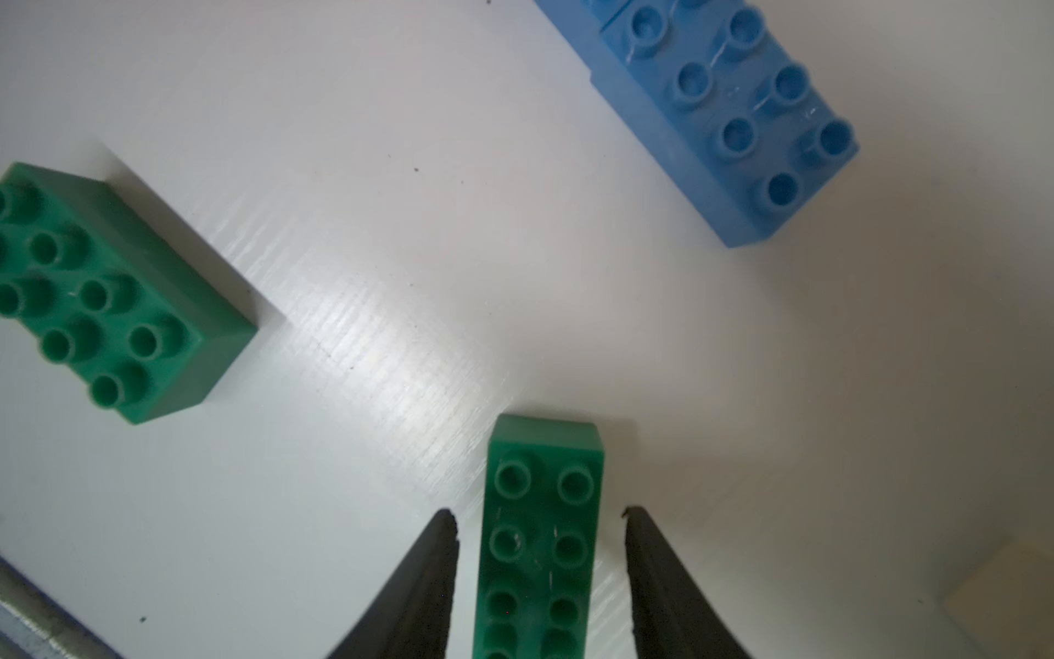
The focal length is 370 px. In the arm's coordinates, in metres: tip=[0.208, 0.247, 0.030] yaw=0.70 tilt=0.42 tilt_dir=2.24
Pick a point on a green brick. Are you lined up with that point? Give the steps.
Green brick: at (539, 547)
Spot straight below the gripper: (534, 534)
Offset right in the picture ≈ 0.001 m
Offset up in the picture ≈ -0.003 m
Picture right, in the arm's axes = (cos(yaw), sin(yaw)) = (cos(0.70), sin(0.70)) = (0.765, 0.644)
Picture up, in the arm's axes = (-sin(yaw), cos(yaw)) = (-0.644, 0.765)
Move = offset right × picture right + offset up × picture up = 0.001 × (0.765, 0.644) + (-0.003) × (-0.644, 0.765) = (0.003, -0.002) m
Target = tip + move = (0.208, 0.247) + (0.003, -0.002) = (0.211, 0.245) m
Distance to move = √(0.003² + (-0.002)²) = 0.004 m
Lined up (within 0.02 m)? 0.004 < 0.02, so yes
